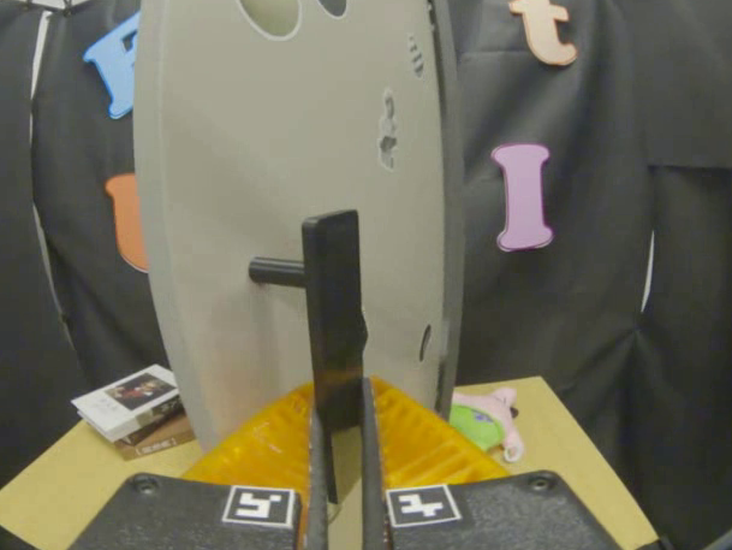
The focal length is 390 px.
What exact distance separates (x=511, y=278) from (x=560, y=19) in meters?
0.363

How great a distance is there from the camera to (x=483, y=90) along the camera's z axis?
0.357 metres

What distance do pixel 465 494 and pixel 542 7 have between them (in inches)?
19.86

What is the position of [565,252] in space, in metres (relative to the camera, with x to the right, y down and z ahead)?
(0.234, -0.024, 0.411)

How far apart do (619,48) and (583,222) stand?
0.259 meters

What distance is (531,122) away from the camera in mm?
365

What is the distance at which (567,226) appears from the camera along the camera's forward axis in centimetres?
40.1

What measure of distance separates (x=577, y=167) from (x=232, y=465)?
44.5cm

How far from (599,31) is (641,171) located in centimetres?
20.4

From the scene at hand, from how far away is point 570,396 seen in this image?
1.549 feet

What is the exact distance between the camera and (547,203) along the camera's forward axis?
39.4cm

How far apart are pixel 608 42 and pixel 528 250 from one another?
1.048 ft

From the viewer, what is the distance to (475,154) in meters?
0.383

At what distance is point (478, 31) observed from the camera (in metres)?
0.332

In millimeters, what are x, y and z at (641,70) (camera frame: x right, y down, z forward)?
(347, -265, 311)

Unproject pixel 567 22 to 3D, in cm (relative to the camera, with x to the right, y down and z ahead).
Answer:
(25.1, -32.6, 31.1)

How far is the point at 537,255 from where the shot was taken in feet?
1.360

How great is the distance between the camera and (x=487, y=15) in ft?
1.060
